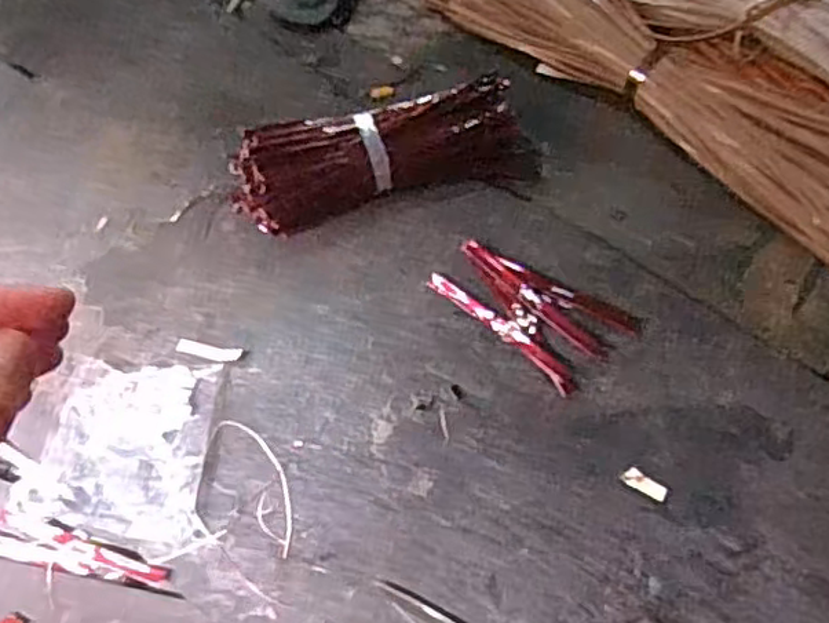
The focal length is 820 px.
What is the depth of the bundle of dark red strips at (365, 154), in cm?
73.1
